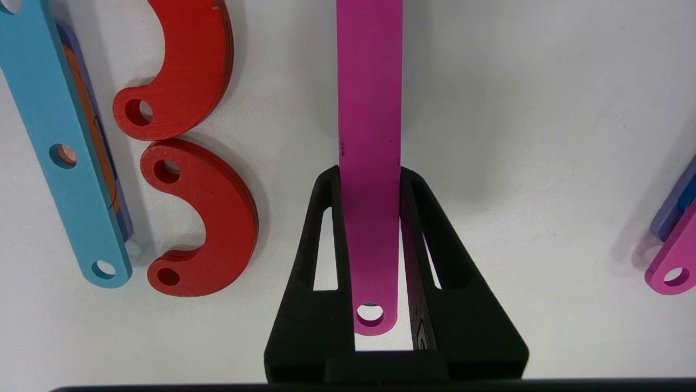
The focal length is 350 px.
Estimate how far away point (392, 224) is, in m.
0.12
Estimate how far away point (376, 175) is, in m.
0.11
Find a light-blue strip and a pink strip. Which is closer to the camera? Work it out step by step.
Light-blue strip: pixel (71, 164), depth ≈ 13.1 cm
Pink strip: pixel (370, 164), depth ≈ 11.0 cm
Depths: 11.0 < 13.1
Closer to the camera: pink strip
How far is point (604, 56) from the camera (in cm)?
12.0
